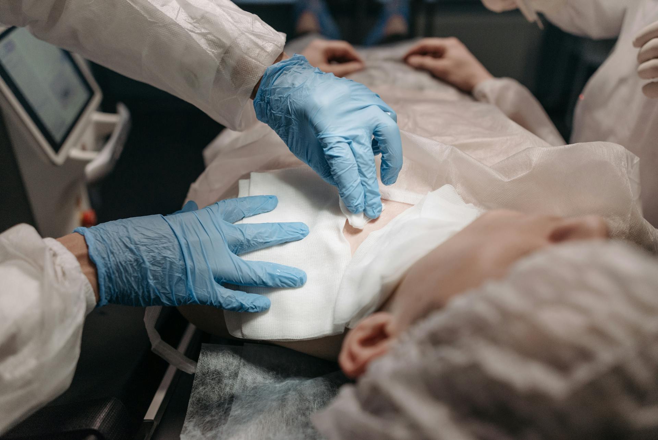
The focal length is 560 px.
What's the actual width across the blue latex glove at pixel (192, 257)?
0.091 metres
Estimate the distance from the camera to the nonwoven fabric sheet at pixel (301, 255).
0.536 metres
